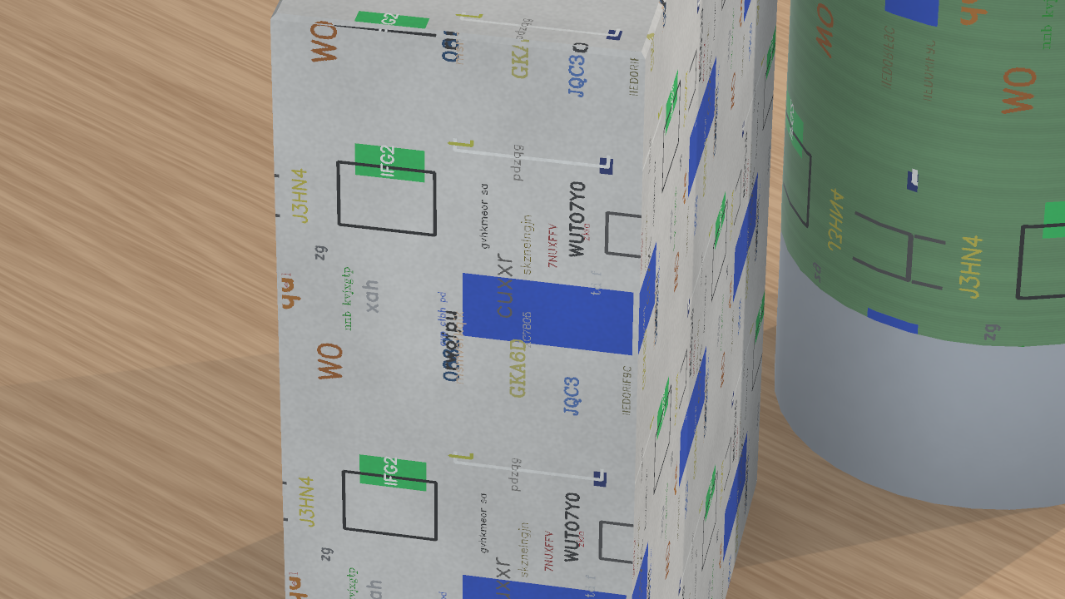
Report the depth value at the spot at (580, 239).
That's 74.7 cm.
What's the range from the camera to the spot at (952, 503)?
Estimated at 95.2 cm.
distance from the spot at (567, 510) to the spot at (437, 211)?
approx 6.0 cm
Straight-line distance, the spot at (952, 503) to the spot at (461, 416)?
20.7 cm
What is the distance between the camera and the spot at (490, 174)?
Approximately 74.3 cm.
Give me the direct distance from the spot at (586, 290) to the spot at (490, 174).
Around 2.5 cm.
